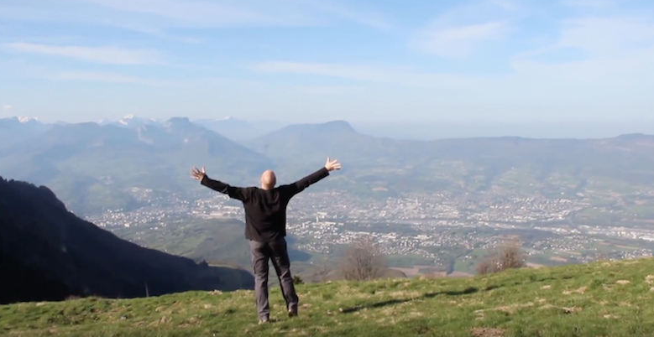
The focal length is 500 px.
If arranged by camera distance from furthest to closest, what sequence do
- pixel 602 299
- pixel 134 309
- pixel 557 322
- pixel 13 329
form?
pixel 134 309 > pixel 13 329 > pixel 602 299 > pixel 557 322

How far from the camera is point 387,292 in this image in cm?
1825

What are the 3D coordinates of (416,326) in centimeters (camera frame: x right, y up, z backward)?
(207, -366, -1144)

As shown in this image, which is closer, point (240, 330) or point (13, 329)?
point (240, 330)

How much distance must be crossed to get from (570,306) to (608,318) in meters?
2.18

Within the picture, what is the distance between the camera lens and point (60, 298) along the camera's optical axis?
246 ft

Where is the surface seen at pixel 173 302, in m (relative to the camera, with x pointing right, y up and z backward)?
(-6.33, -5.52, -20.46)

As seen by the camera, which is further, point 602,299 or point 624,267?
point 624,267

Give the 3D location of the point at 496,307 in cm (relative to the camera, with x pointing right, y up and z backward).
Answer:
(471, -387, -1376)

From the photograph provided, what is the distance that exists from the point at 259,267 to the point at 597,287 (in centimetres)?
1148

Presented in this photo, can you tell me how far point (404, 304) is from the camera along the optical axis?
15.2 metres

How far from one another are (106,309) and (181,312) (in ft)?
14.3

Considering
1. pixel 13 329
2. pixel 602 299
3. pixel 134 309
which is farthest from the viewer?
pixel 134 309

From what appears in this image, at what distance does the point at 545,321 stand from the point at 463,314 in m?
2.16

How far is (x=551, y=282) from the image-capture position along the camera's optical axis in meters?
18.1

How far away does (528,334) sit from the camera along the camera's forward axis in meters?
10.0

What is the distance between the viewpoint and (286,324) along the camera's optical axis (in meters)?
12.2

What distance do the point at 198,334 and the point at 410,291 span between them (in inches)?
362

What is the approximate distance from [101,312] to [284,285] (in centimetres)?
1013

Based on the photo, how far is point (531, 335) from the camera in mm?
9931

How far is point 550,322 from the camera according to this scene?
35.7 ft

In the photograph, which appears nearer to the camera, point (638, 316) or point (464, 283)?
point (638, 316)

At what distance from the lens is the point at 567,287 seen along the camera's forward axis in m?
16.8
